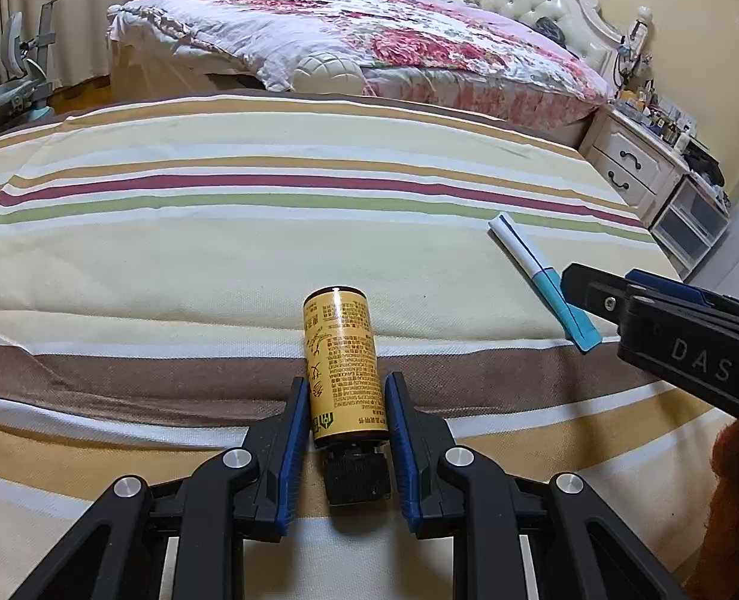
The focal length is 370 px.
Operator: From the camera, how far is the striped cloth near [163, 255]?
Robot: Approx. 15 cm
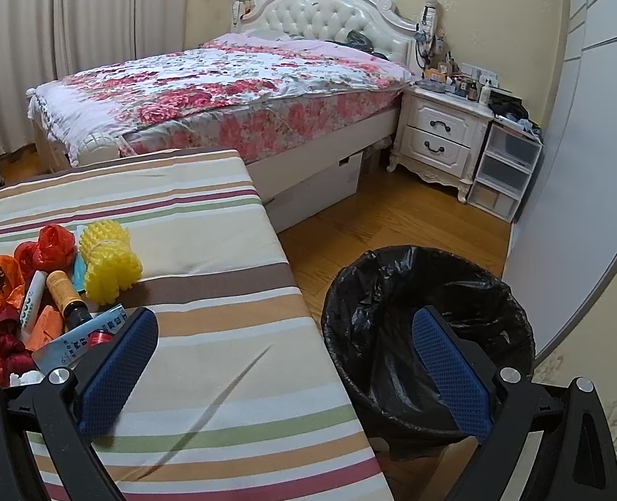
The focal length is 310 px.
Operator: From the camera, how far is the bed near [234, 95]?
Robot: Approx. 77 cm
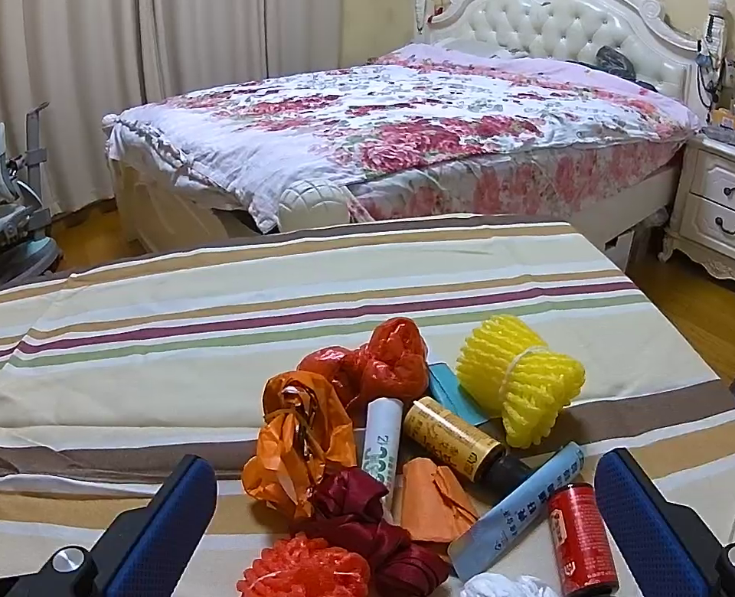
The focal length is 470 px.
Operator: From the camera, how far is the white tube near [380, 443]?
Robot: Approx. 22 cm
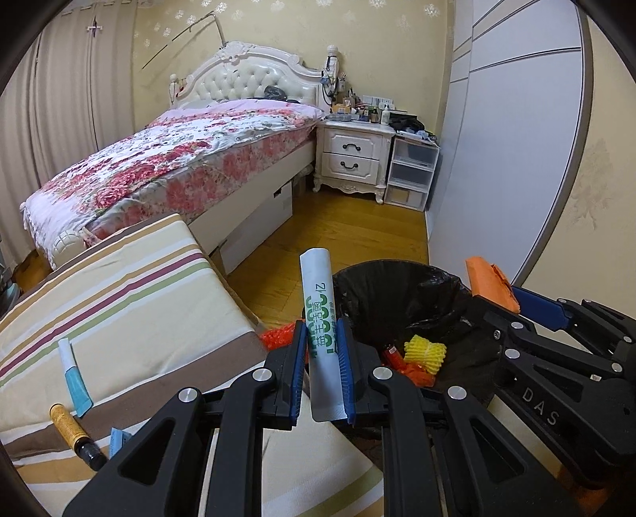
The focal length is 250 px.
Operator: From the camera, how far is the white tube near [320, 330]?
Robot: Approx. 11 cm
